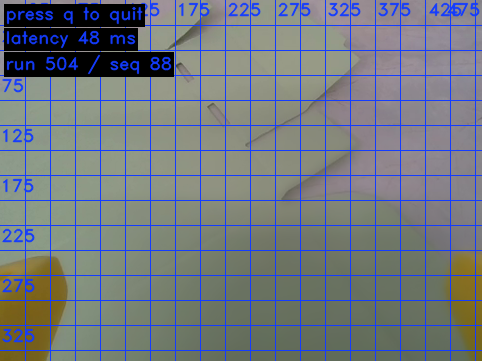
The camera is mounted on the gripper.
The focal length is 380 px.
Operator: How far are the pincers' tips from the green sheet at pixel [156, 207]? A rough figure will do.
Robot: 0.11 m
